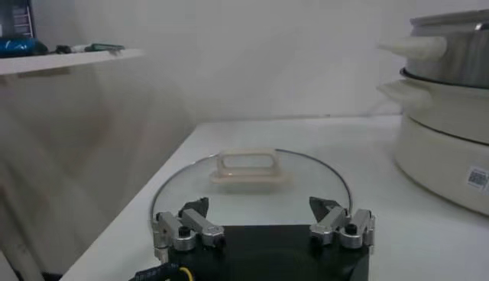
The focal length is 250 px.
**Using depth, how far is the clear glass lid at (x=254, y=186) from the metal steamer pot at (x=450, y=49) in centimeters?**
29.1 centimeters

